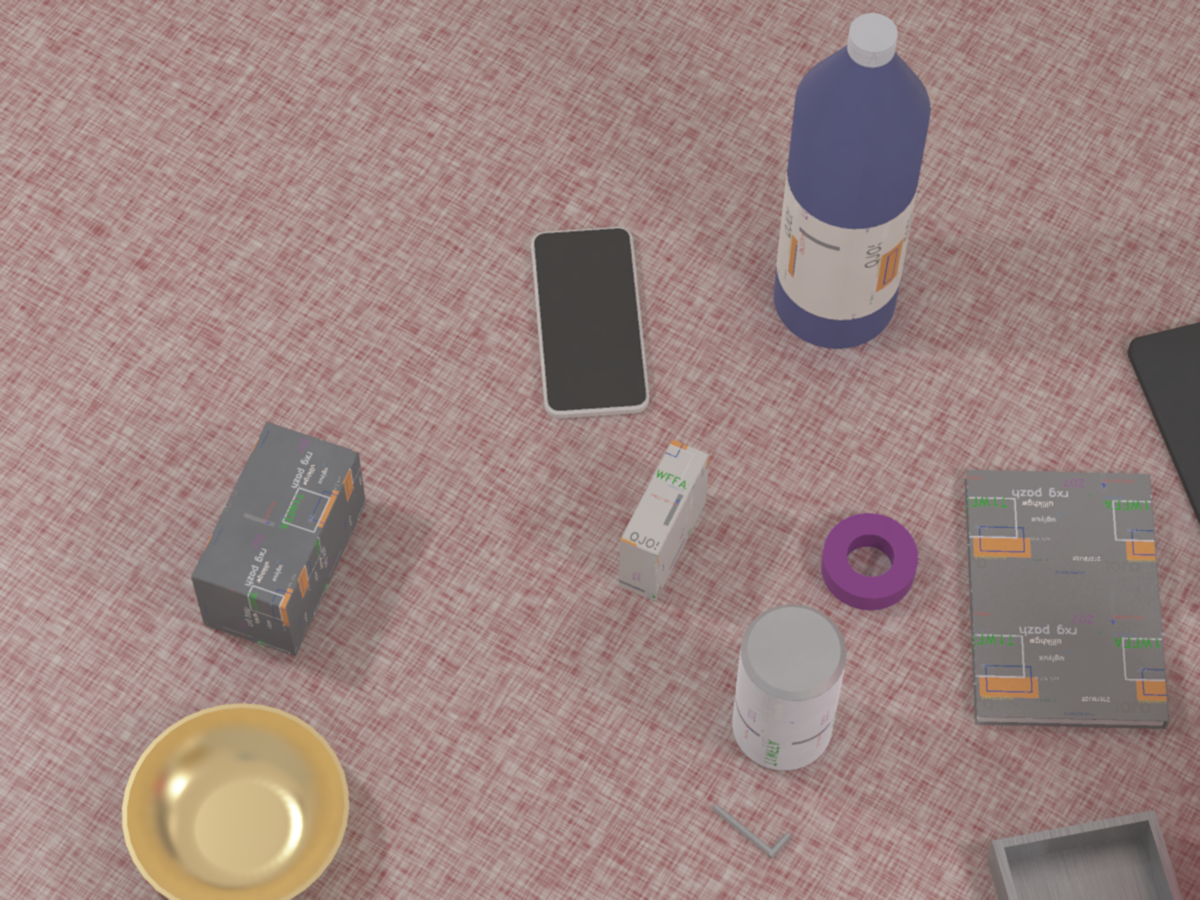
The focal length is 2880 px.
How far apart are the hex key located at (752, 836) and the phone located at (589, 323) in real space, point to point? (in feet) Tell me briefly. Around 1.3 feet.
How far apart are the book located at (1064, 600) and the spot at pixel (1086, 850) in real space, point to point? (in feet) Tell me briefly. Around 0.6 feet.
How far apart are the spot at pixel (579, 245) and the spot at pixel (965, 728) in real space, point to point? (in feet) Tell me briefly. Around 1.5 feet.
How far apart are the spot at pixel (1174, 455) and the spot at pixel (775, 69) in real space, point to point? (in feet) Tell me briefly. Around 1.4 feet.
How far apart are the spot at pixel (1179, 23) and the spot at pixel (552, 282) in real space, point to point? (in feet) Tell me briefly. Around 1.7 feet.
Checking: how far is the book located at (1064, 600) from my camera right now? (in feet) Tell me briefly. Estimated at 6.3 feet.
